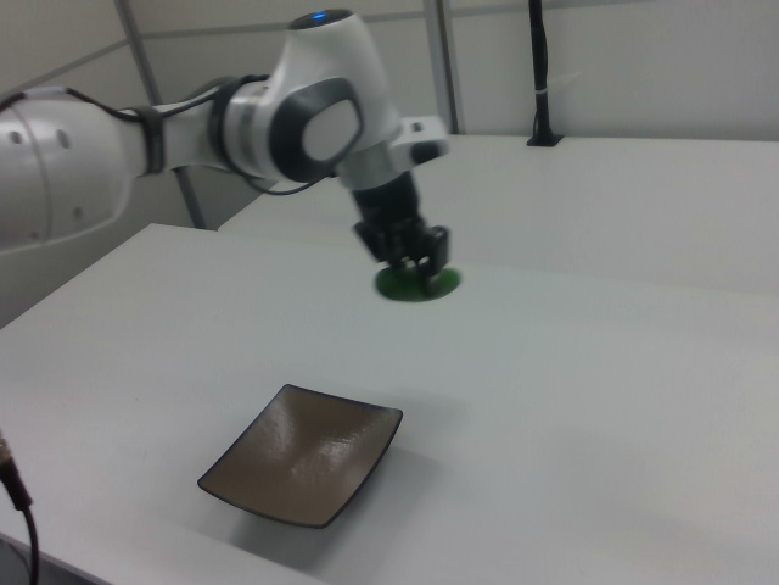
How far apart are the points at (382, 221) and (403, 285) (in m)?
0.132
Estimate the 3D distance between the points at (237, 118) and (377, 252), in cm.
27.9
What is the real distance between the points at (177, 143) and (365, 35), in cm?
21.6
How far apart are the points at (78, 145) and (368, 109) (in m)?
0.308
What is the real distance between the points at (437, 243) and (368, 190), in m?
0.098
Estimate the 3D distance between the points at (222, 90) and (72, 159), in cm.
24.9
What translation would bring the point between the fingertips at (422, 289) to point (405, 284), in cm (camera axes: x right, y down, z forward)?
-2.2, -0.6, 0.5
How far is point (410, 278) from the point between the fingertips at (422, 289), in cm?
2.3
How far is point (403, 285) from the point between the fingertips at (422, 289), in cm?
2.5
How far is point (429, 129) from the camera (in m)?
0.803
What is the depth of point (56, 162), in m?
0.528
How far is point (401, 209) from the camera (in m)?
0.832
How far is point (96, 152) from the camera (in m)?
0.550
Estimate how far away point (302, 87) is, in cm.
69.7
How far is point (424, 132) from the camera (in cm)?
79.9
